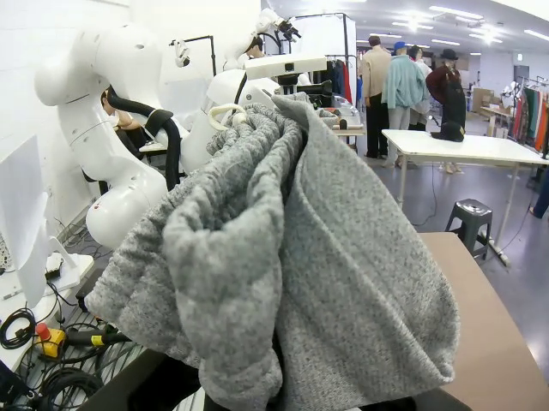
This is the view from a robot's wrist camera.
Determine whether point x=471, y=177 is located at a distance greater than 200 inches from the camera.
No
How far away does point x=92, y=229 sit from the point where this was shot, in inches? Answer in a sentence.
Point x=92, y=229 has a depth from the camera of 21.7 inches.
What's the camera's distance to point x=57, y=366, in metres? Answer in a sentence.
Point x=57, y=366 has a depth from the camera of 0.581 metres.
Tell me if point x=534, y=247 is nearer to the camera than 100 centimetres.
No
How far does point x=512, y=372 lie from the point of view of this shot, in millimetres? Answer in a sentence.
Relative to the camera, point x=512, y=372 sits at a depth of 384 millimetres.
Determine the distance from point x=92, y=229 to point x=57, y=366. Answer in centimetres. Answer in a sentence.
Point x=92, y=229 and point x=57, y=366 sit about 40.6 centimetres from each other.
